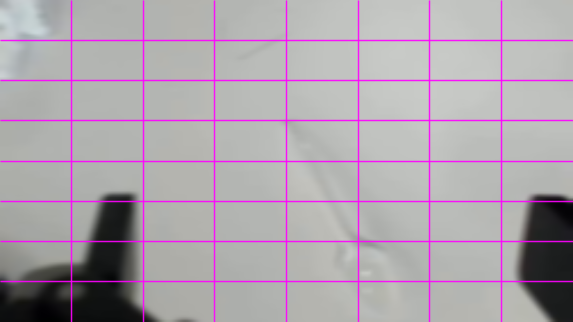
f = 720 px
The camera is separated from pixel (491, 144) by 17.3 inches.
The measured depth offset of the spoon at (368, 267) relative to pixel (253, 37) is 2.8 inches.
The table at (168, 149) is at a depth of 16.7 inches.
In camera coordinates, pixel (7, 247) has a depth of 17.5 inches.
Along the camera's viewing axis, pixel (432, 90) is 16.6 inches out.
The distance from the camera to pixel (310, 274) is 18.5 inches.
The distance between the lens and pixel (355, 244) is 18.2 inches.
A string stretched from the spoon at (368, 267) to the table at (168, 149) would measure 5.9 inches.
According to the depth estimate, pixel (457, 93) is 16.6 inches from the camera.
